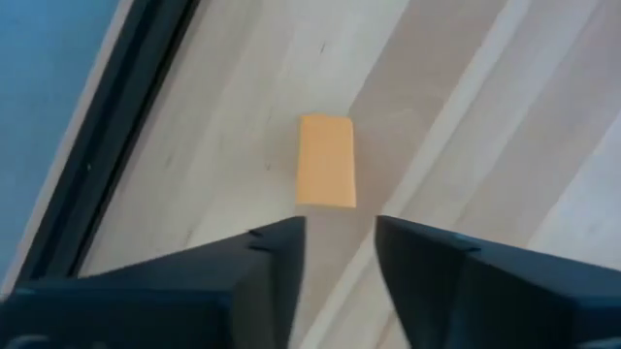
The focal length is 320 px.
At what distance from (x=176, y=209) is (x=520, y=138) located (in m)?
0.211

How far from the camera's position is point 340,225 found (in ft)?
0.630

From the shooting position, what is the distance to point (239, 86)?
0.177m

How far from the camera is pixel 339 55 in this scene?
0.579 feet

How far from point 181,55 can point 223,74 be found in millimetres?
25

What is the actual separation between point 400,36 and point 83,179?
7.59 inches

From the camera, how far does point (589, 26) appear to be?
0.584 feet

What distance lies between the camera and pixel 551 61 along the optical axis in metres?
0.181

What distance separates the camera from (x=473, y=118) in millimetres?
185

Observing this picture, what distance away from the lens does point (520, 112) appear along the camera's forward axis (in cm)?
18.5

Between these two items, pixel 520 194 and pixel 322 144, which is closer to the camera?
pixel 322 144

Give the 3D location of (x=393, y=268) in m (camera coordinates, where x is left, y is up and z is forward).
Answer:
(-0.024, -0.026, 0.092)

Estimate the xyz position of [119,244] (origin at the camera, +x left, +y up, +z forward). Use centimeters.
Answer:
(11.7, -4.0, 18.9)

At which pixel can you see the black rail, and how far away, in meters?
[107,145], 0.169 meters

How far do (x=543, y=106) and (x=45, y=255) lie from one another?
303 mm

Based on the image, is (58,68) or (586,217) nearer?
(58,68)

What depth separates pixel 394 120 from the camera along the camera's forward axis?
0.183 meters
